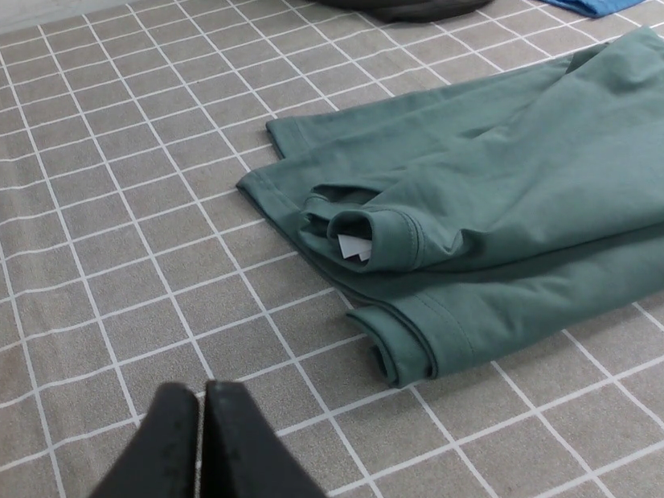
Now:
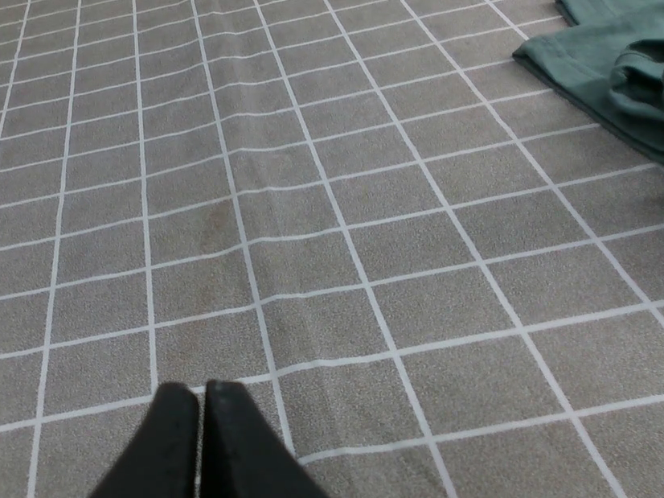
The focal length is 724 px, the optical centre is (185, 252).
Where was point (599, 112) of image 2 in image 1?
[296, 243]
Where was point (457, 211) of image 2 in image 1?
[199, 341]
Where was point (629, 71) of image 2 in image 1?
[311, 216]
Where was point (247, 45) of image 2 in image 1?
[23, 173]
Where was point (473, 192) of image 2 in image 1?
[210, 322]
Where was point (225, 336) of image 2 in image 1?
[26, 483]
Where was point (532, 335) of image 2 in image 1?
hidden
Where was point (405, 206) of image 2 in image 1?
[161, 340]
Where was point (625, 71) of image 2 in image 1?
[308, 216]
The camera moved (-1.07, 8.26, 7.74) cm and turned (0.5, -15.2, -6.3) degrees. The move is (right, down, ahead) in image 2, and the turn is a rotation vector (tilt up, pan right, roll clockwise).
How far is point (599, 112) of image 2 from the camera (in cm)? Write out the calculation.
Same point in image 1: (296, 243)
Lens distortion: small
With the camera's turn undone = (296, 243) rotated by (-0.5, 15.2, 6.3) degrees = (506, 273)
Shift in y = 273 - 112 = 161 px
Pixels from centre = 273 - 252 = 21 px
Depth = (focal length × move down - pixels from centre × move ahead) / shift = (724 × 8.26 - 21 × 7.74) / 161 = (5980.24 - 162.54) / 161 = 5817.7 / 161 = 36.1 cm
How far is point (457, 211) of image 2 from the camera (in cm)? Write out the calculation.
Same point in image 1: (199, 341)
Lens distortion: small
With the camera's turn undone = (199, 341) rotated by (-0.5, 15.2, 6.3) degrees = (386, 363)
Shift in y = 363 - 211 = 152 px
Pixels from centre = 363 - 252 = 111 px
Depth = (focal length × move down - pixels from centre × move ahead) / shift = (724 × 8.26 - 111 × 7.74) / 152 = (5980.24 - 859.14) / 152 = 5121.1 / 152 = 33.7 cm
